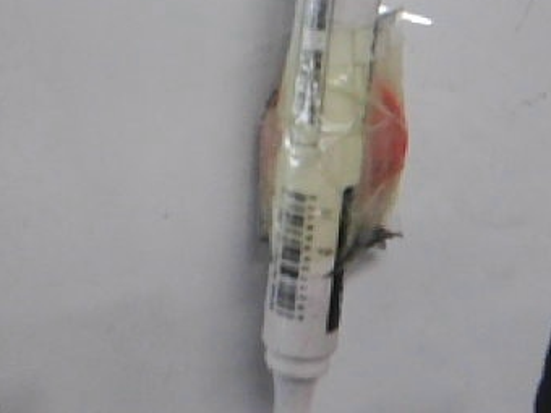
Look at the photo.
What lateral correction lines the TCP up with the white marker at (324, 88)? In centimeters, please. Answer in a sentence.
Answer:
The lateral shift required before the jaws line up with the white marker at (324, 88) is 1.1 centimeters right.
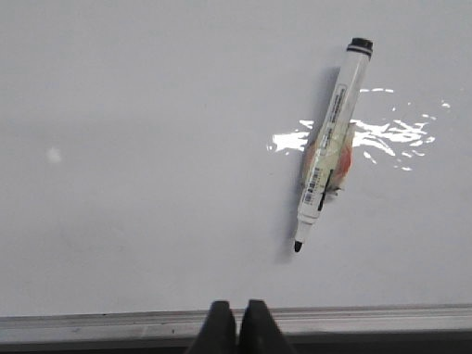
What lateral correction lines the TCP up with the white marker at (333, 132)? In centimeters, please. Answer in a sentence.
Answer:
The lateral shift required before the jaws line up with the white marker at (333, 132) is 6.1 centimeters right.
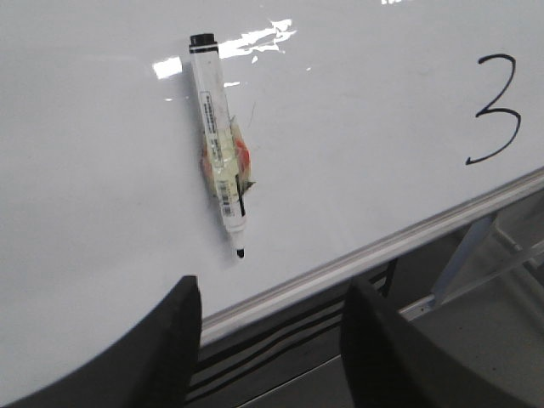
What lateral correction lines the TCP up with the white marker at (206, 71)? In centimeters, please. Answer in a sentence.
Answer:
The lateral shift required before the jaws line up with the white marker at (206, 71) is 3.4 centimeters left.
